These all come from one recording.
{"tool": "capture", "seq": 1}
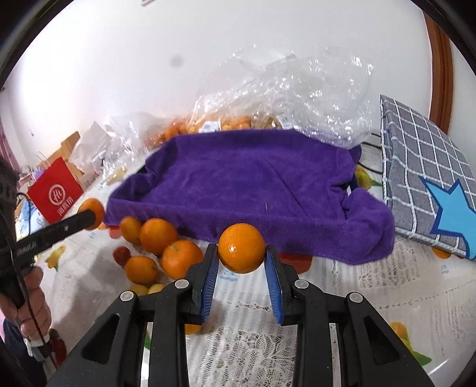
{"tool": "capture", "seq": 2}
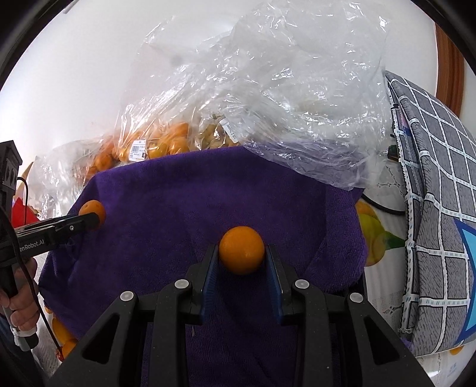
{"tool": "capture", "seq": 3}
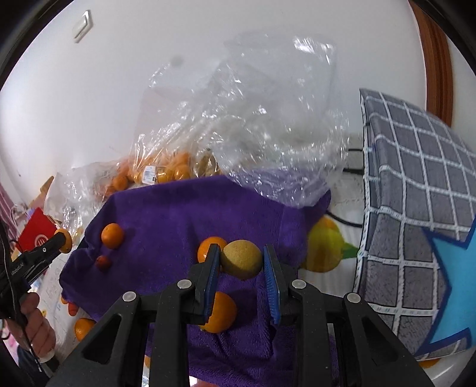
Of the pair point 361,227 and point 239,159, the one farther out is point 239,159.
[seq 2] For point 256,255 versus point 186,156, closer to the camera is point 256,255.
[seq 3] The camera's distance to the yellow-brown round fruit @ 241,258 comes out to 11 centimetres.
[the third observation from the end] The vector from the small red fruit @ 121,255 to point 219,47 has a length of 51 centimetres.
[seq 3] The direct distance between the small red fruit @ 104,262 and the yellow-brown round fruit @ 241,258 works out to 22 centimetres.
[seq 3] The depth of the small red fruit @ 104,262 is 20 centimetres.
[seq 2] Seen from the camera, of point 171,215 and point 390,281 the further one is point 171,215.
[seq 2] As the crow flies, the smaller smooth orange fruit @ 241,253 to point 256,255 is 1 centimetre.
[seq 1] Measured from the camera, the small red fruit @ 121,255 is 18 centimetres away.
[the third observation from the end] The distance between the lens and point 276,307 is 7 centimetres.
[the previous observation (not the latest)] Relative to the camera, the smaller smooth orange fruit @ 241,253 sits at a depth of 11 centimetres.
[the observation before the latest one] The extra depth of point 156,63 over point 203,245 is 7 centimetres.
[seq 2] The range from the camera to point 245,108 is 18 centimetres.
